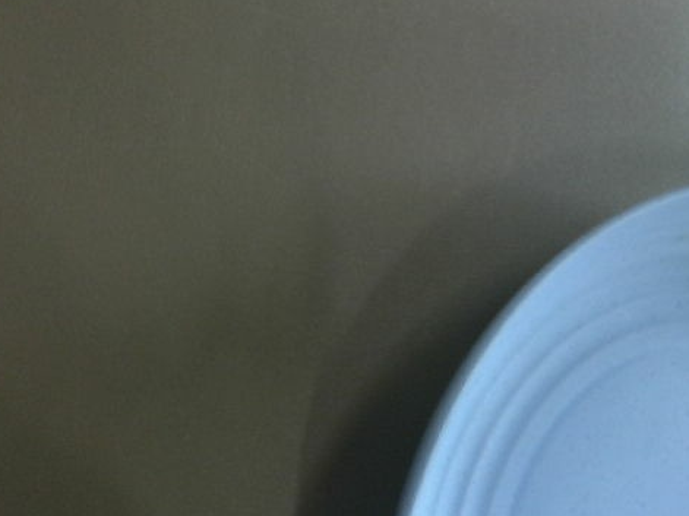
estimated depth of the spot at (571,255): 16cm.
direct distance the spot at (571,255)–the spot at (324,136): 7cm.
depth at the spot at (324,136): 17cm.
